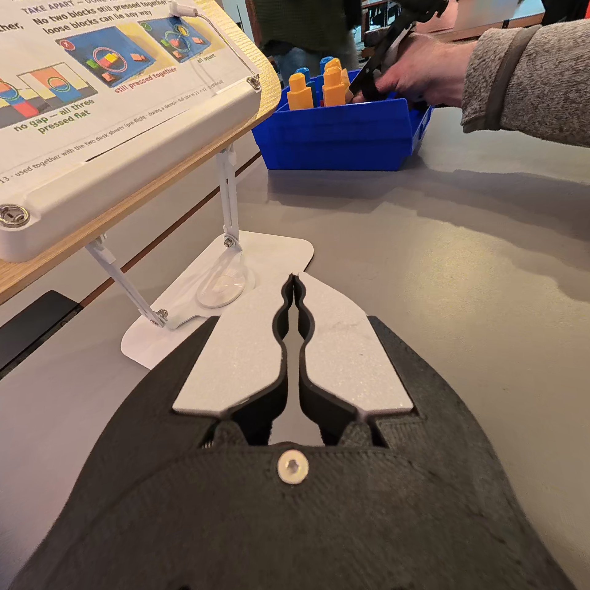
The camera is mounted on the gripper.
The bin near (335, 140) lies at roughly 409 mm from the camera.
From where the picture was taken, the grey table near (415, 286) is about 256 mm away.
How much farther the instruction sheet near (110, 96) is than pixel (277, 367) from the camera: 88 mm.
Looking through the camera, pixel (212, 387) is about 68 mm away.
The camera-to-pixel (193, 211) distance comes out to 471 mm.
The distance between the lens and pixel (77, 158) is 144 mm.
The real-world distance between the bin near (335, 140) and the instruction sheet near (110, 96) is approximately 333 mm.
